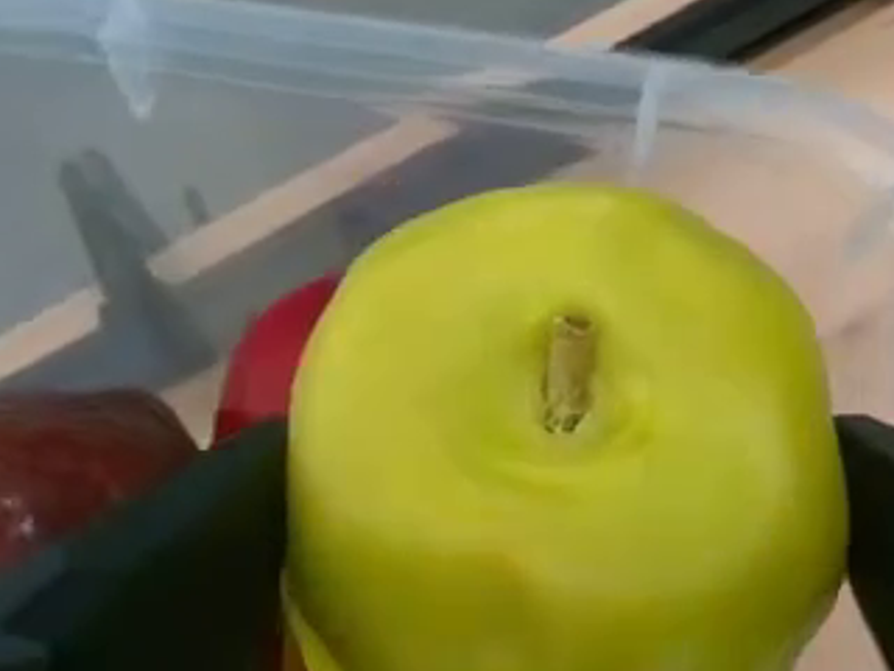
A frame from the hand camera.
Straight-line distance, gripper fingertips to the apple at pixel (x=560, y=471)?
About 2.2 centimeters
